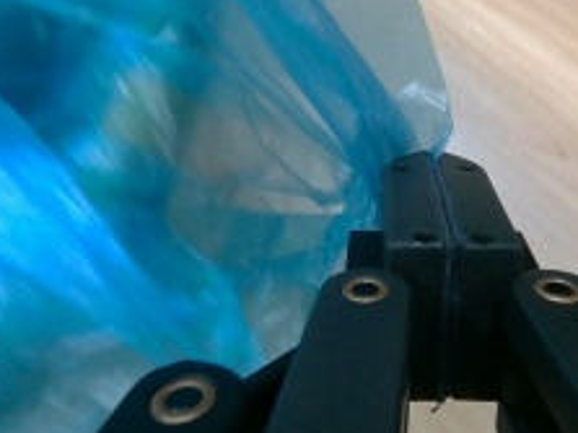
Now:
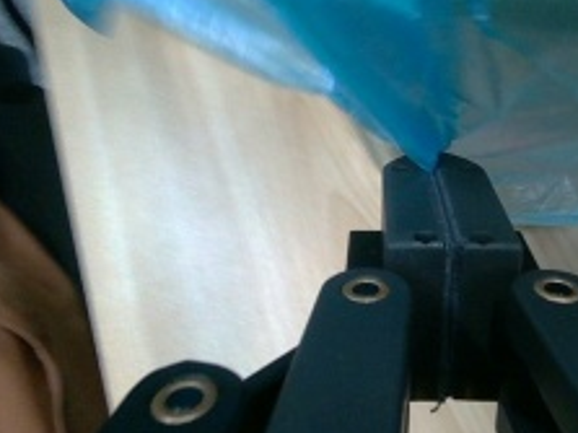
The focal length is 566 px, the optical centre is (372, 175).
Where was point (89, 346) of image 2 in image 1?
out of view
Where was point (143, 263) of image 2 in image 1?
out of view
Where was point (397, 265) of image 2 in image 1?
on the gripper
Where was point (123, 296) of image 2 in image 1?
out of view
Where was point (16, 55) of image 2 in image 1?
out of view
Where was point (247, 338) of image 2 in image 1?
out of view
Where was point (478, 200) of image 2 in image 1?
on the gripper
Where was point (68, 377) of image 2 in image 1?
out of view
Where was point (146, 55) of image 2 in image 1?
out of view
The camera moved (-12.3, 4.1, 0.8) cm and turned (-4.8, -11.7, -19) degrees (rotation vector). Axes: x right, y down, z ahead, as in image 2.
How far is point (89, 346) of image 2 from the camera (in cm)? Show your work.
In image 1: out of view, so can't triangulate
Estimated depth ≈ 29.1 cm
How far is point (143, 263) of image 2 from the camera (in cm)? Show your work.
In image 1: out of view, so can't triangulate
Estimated depth ≈ 26.7 cm
